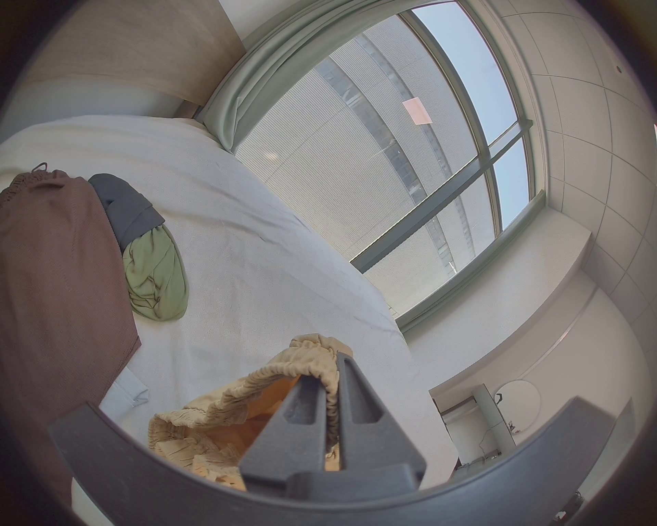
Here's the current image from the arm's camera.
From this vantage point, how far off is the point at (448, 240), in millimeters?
1581
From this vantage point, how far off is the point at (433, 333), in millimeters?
1756
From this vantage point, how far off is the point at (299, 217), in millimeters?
1098
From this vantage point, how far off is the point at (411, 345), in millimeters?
1848
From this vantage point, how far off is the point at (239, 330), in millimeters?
278
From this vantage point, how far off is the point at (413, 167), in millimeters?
1231
